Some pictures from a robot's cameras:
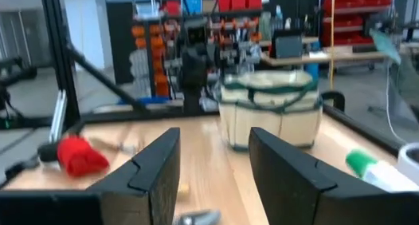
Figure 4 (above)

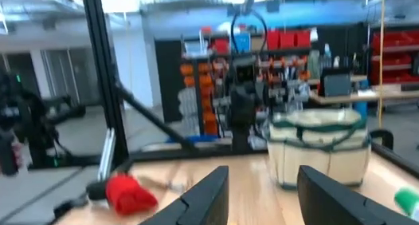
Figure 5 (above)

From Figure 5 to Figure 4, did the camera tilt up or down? down
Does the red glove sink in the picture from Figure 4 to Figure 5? yes
